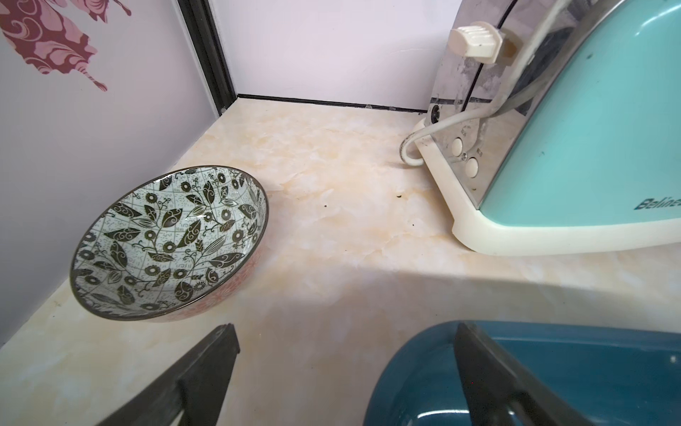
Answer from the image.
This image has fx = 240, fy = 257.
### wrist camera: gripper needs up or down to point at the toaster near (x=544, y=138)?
up

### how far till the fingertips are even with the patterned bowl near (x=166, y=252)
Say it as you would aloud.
nine centimetres

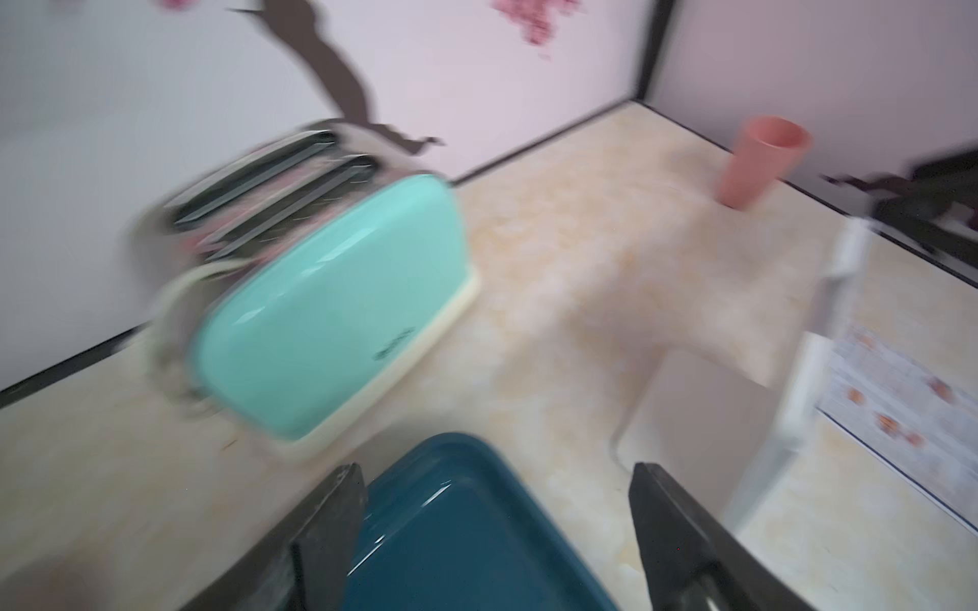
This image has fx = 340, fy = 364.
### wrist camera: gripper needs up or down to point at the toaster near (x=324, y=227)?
up

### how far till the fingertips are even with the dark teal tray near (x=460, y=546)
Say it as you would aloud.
eleven centimetres

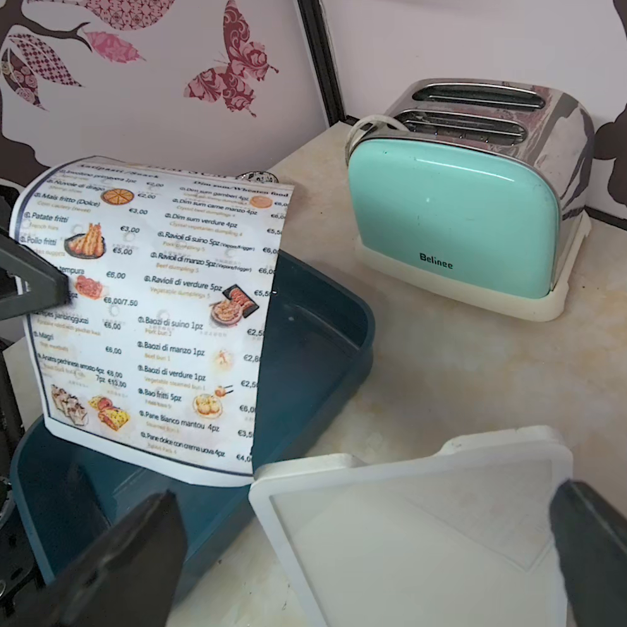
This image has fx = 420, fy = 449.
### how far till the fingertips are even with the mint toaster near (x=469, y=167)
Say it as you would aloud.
thirty-five centimetres

